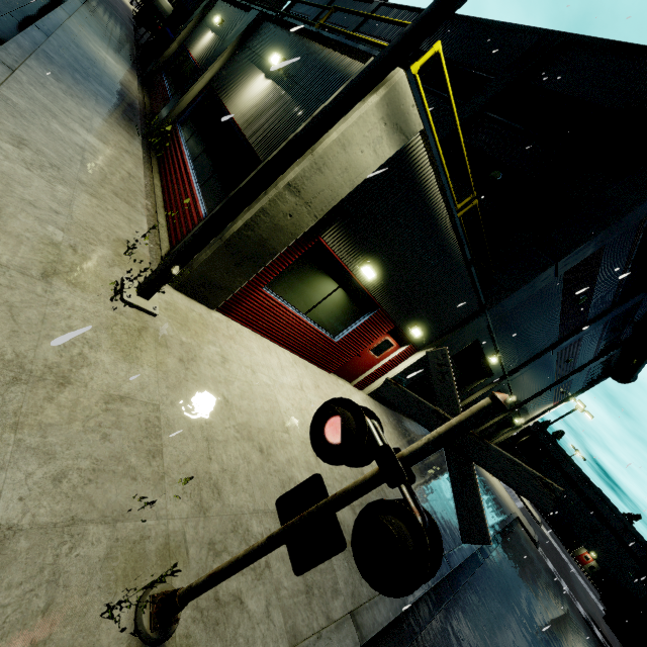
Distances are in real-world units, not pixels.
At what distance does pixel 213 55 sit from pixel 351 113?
8.63m

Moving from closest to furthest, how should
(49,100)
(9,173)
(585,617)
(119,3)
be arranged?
1. (9,173)
2. (49,100)
3. (585,617)
4. (119,3)

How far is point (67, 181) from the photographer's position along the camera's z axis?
5.07 m

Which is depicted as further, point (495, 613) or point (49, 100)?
point (495, 613)

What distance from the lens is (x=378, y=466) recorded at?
193 centimetres

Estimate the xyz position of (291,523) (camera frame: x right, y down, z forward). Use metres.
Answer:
(-0.21, 1.31, 2.12)

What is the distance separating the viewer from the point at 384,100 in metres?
4.71

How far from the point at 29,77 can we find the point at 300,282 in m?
6.48

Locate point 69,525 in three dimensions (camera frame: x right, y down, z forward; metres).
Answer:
(-1.87, 1.48, 2.38)

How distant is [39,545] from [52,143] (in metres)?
6.14

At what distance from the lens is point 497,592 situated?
10.4m

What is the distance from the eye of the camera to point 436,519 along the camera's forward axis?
30.2 feet

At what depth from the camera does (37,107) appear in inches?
227

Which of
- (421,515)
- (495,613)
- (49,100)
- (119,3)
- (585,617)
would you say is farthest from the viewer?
(119,3)

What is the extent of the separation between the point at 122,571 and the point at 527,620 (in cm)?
1473

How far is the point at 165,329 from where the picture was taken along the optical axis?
186 inches

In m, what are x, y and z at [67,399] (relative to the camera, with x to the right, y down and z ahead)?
(-2.33, 0.69, 2.94)

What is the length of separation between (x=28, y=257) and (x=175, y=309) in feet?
6.37

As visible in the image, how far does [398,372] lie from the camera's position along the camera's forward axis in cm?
1134

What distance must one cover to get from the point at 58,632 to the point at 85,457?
3.76 feet

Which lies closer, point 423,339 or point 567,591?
point 423,339

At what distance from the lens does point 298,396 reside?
6.95 meters

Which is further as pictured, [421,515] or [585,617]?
[585,617]
